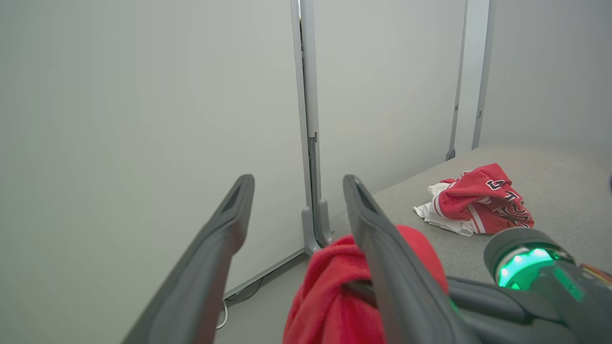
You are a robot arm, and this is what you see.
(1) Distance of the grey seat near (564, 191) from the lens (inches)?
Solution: about 21.3 inches
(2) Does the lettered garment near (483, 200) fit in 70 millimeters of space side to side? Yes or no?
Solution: no
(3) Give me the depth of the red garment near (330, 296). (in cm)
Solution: about 8.8 centimeters
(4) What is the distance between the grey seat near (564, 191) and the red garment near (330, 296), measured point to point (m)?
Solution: about 0.769 meters
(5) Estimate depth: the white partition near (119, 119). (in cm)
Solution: about 47.0 centimeters
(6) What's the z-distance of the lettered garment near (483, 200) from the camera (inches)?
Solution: about 16.3 inches
